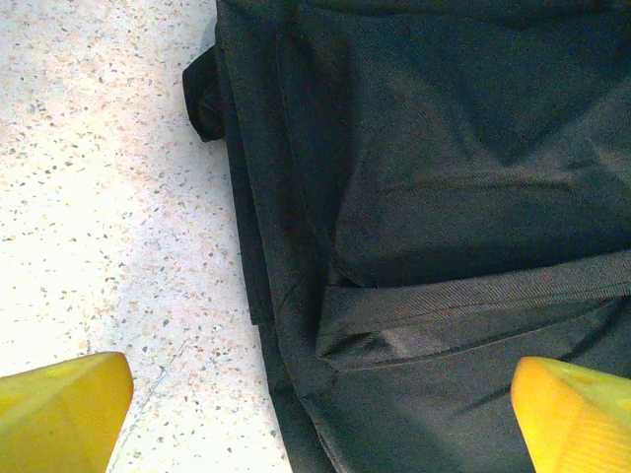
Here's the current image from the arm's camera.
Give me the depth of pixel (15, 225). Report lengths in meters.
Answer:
0.220 m.
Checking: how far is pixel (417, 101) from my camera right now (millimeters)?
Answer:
195 mm.
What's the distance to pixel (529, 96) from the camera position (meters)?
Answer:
0.211 m.
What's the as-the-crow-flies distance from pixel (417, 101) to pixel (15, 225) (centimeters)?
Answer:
23.6 cm.
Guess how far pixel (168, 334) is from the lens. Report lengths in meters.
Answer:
0.233 m.
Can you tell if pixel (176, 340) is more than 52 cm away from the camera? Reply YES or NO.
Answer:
NO.
